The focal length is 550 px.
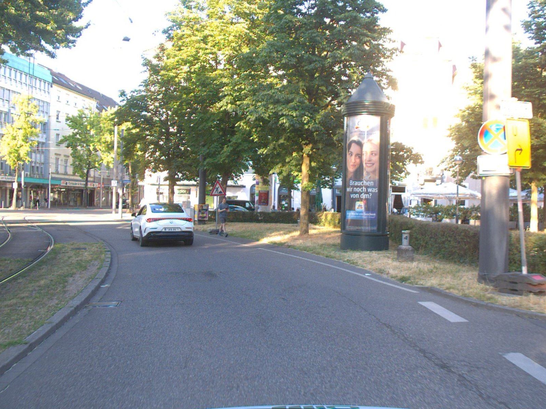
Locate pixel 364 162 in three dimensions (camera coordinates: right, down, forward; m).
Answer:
(2.82, -1.24, 16.81)

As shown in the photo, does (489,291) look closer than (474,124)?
Yes

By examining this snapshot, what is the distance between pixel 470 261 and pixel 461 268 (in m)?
1.32

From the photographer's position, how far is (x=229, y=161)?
2894cm

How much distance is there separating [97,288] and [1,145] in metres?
66.0

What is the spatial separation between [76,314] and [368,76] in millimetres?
12452

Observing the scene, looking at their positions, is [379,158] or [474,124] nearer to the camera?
[379,158]

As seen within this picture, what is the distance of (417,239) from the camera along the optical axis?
16521 millimetres

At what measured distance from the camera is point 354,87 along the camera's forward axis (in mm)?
18803

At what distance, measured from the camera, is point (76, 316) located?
7.70 metres

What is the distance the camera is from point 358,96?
17014 mm

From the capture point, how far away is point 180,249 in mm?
18169

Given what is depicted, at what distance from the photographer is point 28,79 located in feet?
257

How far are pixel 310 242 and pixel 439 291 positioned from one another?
32.8 feet

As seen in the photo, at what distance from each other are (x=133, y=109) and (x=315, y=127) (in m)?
20.5

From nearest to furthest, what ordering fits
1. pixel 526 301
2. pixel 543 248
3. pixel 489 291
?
pixel 526 301
pixel 489 291
pixel 543 248

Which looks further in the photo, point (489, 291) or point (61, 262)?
point (61, 262)

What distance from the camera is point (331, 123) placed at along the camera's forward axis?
64.8 feet

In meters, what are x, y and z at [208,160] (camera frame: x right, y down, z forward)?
(-3.40, -2.19, 29.01)

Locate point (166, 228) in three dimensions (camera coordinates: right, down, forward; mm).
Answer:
(-3503, 752, 18265)

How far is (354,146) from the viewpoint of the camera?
17.0 m

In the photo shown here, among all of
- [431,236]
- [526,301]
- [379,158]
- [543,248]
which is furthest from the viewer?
[379,158]

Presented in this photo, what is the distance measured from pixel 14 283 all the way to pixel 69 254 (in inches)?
213
